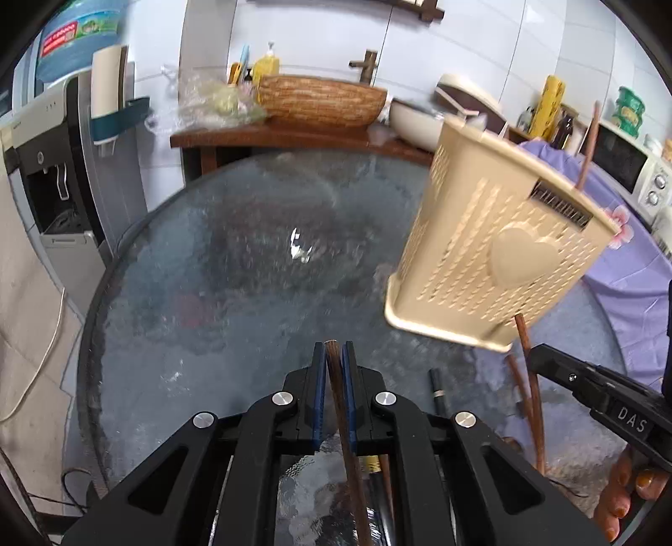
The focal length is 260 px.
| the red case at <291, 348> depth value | not in the image |
| closer to viewer pixel <362, 113> vs pixel <235, 351> | pixel <235, 351> |
